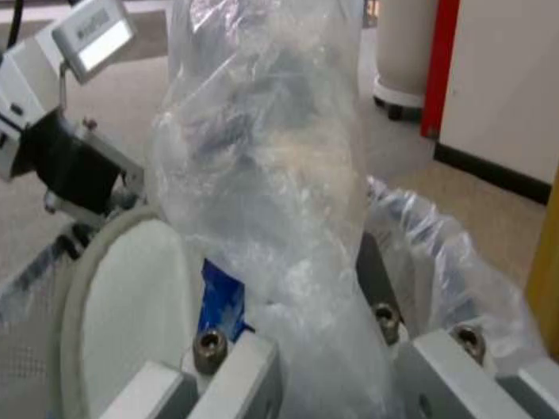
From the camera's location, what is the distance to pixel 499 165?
3.911ft

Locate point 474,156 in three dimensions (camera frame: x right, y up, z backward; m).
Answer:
(0.627, 0.128, -1.252)

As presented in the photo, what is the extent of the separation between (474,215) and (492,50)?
37.9cm

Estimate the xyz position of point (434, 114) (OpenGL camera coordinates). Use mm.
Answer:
(594, 272, -1494)

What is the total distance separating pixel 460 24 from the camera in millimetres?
1196

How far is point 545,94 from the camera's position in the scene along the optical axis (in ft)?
3.43

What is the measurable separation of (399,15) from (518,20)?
62.4cm

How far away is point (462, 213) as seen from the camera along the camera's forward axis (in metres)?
1.06

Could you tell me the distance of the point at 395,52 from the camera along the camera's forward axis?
5.507 ft

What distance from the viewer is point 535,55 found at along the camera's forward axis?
1.05 metres

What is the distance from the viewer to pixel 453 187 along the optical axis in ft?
3.89

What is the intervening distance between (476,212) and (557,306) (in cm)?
53.7

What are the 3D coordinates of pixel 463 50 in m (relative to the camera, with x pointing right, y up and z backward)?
(0.567, 0.369, -1.207)

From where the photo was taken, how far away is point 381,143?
60.61 inches

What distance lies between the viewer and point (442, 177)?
1.24 meters
